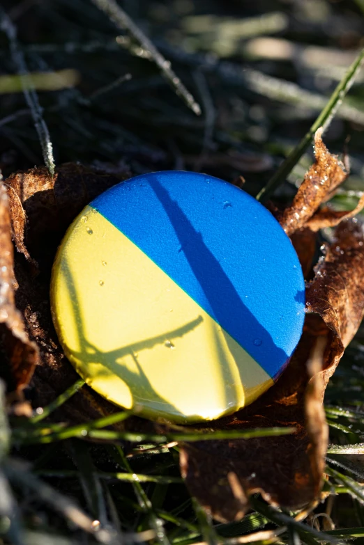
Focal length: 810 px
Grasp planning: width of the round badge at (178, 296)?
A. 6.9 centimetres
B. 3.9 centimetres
B.
